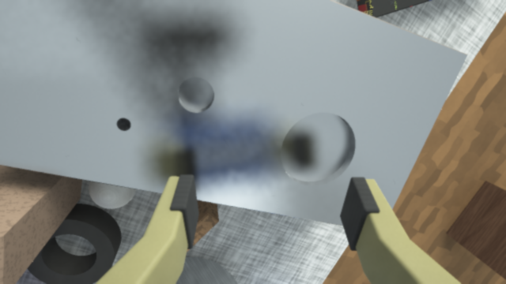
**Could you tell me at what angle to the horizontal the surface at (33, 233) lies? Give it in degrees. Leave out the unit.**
90

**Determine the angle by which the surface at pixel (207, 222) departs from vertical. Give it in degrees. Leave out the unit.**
90

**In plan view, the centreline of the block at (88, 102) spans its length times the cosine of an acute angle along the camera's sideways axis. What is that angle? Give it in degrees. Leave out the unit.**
17

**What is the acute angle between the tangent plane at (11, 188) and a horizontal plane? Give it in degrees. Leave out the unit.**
90

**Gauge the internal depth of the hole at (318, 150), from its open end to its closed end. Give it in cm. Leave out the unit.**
0.5

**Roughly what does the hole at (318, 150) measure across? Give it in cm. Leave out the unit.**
4.0

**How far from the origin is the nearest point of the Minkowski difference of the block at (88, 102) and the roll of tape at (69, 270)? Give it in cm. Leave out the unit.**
5.0

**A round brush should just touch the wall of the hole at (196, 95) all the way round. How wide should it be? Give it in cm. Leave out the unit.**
1.6

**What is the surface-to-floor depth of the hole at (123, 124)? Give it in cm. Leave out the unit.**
1.1

